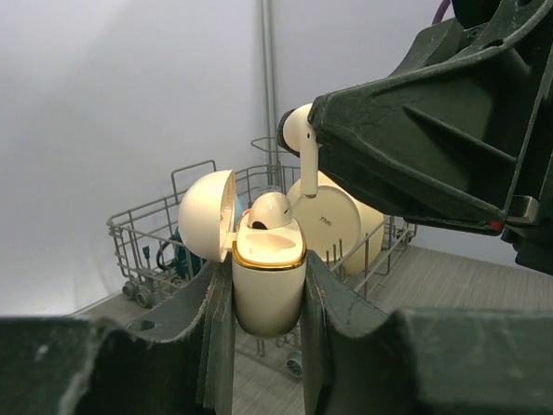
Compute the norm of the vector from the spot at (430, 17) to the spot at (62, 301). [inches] approximately 35.5 in
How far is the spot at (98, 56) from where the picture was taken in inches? approximately 25.4 in
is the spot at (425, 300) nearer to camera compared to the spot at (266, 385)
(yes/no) no
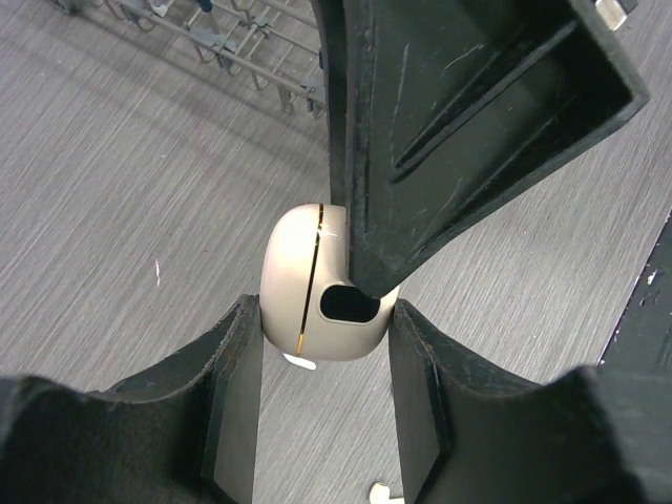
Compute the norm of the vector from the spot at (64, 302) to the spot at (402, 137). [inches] approximately 14.9 in
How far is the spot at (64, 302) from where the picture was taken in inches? approximately 14.4 in
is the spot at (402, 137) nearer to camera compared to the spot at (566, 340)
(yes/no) yes
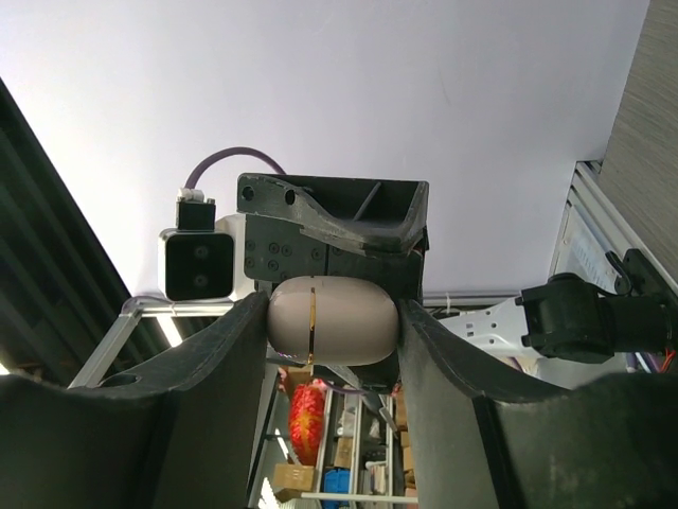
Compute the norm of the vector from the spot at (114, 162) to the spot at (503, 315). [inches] approximately 27.5 in
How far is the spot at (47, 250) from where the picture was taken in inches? approximately 94.1 in
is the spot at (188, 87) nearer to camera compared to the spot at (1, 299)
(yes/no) yes
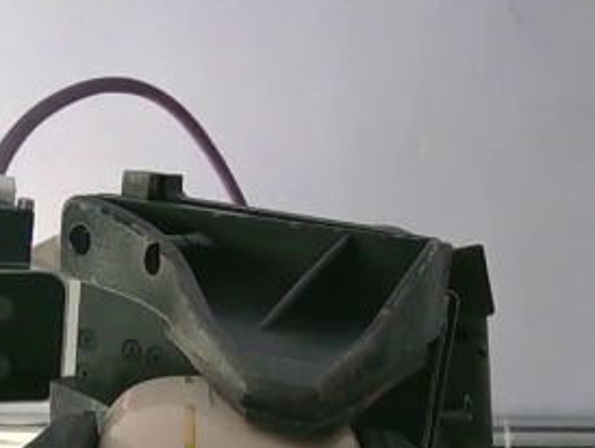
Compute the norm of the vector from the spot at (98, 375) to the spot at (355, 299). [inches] approximately 3.3 in
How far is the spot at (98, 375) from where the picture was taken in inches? approximately 9.1 in
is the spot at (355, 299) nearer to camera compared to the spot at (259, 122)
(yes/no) yes
